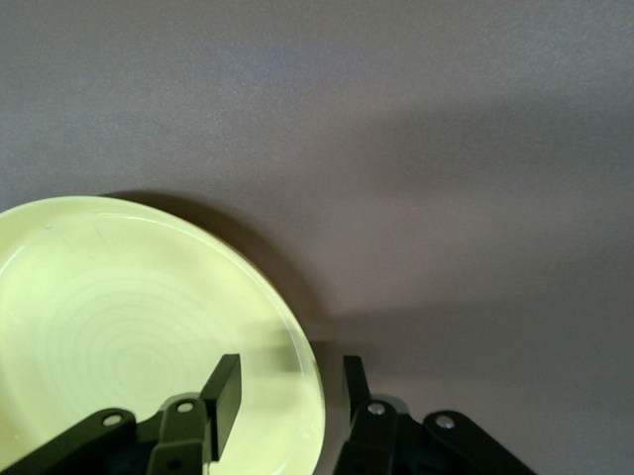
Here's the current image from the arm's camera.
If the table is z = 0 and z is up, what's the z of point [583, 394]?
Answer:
0.000 meters.
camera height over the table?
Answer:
0.150 meters.
